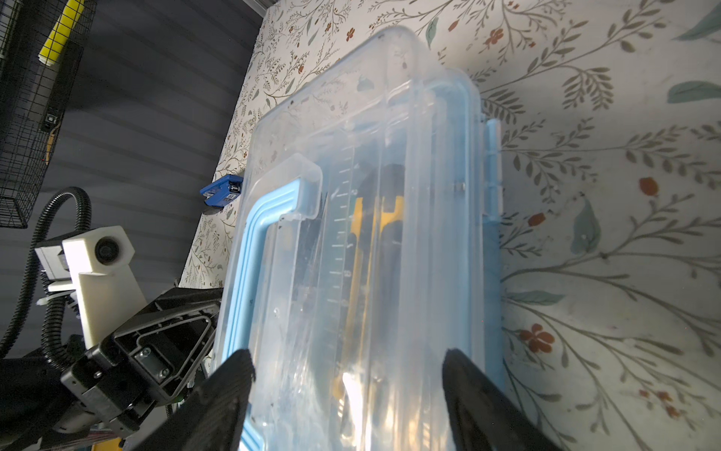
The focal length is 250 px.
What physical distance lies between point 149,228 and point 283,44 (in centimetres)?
51.9

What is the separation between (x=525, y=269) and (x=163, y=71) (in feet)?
2.475

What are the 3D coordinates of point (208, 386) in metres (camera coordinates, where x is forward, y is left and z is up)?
(0.074, 0.041, -0.046)

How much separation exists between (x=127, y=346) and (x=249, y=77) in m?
0.595

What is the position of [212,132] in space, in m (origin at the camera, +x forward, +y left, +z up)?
(0.667, 0.356, 0.217)

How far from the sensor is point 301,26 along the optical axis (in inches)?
18.41

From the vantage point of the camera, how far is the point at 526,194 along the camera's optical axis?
0.170 m

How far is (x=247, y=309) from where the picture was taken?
17.7 centimetres

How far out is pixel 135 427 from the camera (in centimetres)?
18.6

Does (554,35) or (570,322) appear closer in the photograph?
(570,322)

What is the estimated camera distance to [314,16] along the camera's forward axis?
0.440 metres

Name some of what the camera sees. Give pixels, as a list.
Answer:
- black-and-yellow screwdriver (374, 230)

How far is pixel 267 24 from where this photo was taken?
59.6 centimetres

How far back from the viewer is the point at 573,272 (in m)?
0.146

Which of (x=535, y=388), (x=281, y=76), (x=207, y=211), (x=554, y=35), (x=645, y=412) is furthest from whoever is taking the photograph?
(x=207, y=211)

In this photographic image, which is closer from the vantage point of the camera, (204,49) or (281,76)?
(281,76)

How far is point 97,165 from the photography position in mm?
539

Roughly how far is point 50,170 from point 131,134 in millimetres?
151
